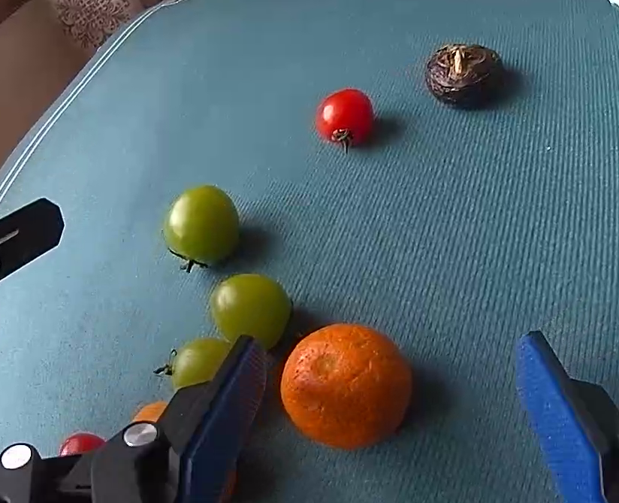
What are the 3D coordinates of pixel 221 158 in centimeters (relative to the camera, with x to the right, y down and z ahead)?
(-5.2, -5.3, 26.2)

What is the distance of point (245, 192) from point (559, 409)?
188 millimetres

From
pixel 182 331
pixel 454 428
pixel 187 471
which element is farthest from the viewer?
pixel 182 331

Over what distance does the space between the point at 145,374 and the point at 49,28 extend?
69.1 cm

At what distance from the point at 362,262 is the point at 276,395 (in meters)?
0.06

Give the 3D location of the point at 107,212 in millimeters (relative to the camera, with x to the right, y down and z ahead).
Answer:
(-132, -23, 280)

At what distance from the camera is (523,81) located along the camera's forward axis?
20.8cm

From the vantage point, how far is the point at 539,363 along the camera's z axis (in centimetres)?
9.4

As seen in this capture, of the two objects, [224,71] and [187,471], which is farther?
[224,71]

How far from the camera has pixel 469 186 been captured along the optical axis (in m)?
0.18

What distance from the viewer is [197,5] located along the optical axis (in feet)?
1.53

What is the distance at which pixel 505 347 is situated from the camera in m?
0.14

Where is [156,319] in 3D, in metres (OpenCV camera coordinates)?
(-0.074, 0.033, 0.213)

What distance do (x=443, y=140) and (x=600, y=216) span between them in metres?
0.08

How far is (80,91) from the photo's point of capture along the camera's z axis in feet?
1.45

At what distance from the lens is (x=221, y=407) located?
0.303ft

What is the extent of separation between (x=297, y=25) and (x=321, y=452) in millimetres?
307

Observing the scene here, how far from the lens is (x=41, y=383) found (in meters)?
0.22

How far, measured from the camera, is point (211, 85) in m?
0.32

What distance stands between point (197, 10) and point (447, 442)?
0.49 m

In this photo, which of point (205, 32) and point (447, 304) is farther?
point (205, 32)

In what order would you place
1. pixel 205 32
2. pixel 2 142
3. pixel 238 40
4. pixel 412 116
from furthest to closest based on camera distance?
pixel 2 142 > pixel 205 32 > pixel 238 40 > pixel 412 116

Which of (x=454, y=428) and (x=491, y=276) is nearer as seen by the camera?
(x=454, y=428)
